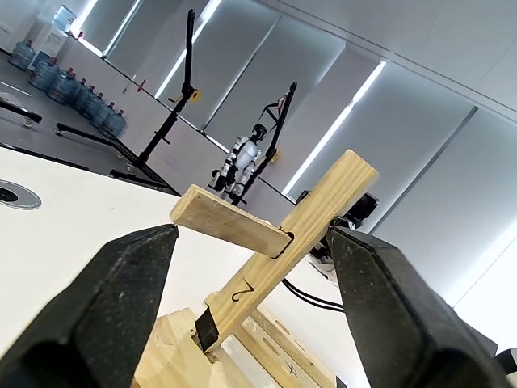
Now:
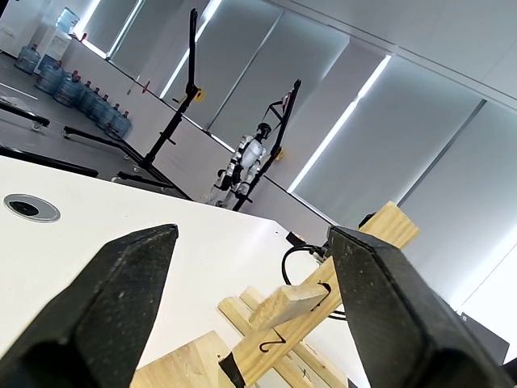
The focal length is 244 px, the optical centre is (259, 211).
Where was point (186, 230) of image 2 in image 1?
hidden
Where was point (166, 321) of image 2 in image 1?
hidden
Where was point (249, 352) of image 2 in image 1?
moved
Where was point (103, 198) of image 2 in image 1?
[89, 189]
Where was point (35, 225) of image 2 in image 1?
[13, 211]
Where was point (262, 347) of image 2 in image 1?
moved
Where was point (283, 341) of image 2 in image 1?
moved
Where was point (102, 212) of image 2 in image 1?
[86, 203]
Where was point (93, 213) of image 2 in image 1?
[76, 203]
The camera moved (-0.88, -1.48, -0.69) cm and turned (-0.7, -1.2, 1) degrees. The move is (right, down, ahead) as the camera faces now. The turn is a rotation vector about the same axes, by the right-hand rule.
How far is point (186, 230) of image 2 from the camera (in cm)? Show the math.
In image 1: hidden, so can't triangulate
Depth ≈ 54.7 cm
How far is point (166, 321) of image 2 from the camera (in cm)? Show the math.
In image 1: hidden, so can't triangulate
Depth ≈ 28.7 cm
